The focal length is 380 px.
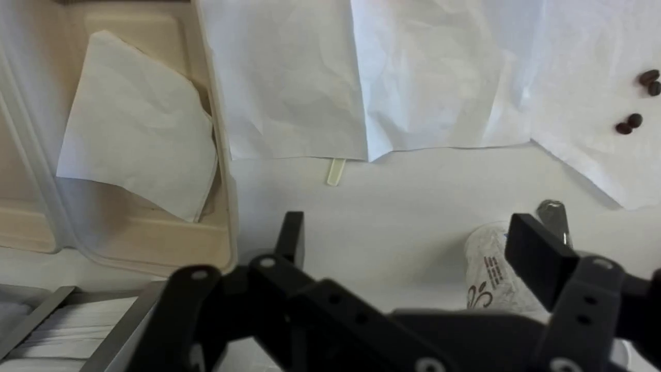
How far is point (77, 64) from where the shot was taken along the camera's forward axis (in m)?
0.294

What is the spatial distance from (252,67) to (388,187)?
0.140 m

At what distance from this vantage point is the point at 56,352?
34.4 cm

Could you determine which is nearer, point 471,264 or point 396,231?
point 471,264

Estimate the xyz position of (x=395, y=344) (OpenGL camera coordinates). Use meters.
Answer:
(0.012, -0.031, -0.074)

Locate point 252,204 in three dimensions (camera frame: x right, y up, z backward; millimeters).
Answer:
(-71, -15, -336)

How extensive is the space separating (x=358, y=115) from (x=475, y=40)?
0.292 ft

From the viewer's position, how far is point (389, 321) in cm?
8.4

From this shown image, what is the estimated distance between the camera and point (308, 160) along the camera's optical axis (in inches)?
12.11

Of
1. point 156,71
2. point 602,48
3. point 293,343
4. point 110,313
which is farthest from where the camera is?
point 110,313

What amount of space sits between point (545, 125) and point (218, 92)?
225 mm

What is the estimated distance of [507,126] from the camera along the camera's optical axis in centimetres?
27.0

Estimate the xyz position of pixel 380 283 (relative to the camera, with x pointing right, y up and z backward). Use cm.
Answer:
(4.5, -9.1, -35.8)

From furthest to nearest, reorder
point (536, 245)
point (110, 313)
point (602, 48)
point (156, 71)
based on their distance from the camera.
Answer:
point (110, 313) → point (156, 71) → point (602, 48) → point (536, 245)

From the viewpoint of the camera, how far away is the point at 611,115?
25.9 cm

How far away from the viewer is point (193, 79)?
0.284m

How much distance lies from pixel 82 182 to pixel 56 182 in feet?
0.066

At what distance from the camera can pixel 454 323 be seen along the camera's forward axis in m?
0.093

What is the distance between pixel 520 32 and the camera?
240mm

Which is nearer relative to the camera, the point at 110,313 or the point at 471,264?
the point at 471,264

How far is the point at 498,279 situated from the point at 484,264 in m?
0.024

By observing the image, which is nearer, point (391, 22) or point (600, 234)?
point (391, 22)

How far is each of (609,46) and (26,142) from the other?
0.409 meters
